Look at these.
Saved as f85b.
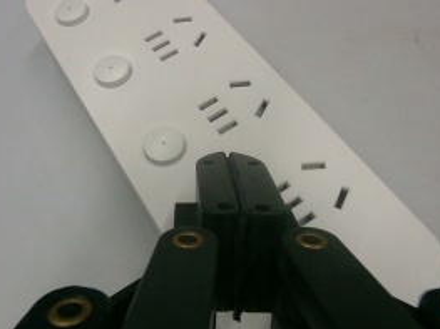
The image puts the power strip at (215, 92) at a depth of 13 cm.
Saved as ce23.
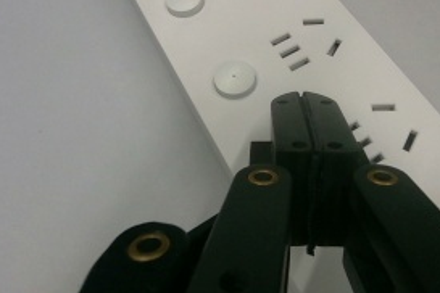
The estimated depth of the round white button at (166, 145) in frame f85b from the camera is 13 cm.
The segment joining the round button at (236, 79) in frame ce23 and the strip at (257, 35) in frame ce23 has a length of 2 cm.
